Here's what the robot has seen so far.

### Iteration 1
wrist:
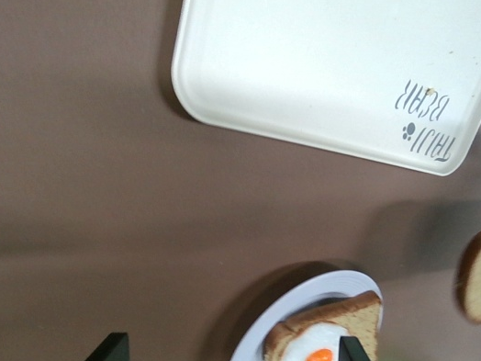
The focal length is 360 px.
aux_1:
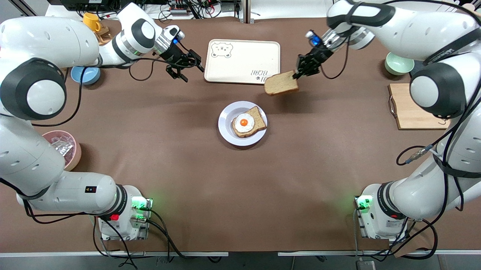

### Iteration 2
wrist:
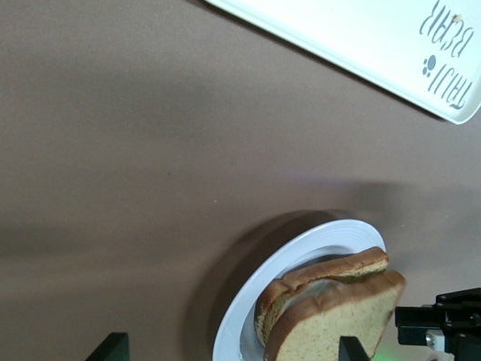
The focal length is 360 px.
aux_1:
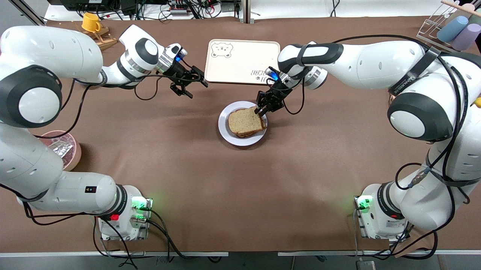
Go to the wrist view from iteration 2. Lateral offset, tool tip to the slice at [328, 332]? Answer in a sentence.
It comes to 7.4 centimetres to the right.
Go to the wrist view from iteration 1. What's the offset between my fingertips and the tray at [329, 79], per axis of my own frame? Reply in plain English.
About 7.2 centimetres to the right, 17.1 centimetres up and 15.7 centimetres forward.
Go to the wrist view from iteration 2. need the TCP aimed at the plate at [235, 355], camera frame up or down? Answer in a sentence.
Move the hand down.
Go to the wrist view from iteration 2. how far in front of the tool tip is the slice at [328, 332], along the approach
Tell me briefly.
15.1 centimetres from the fingertips.
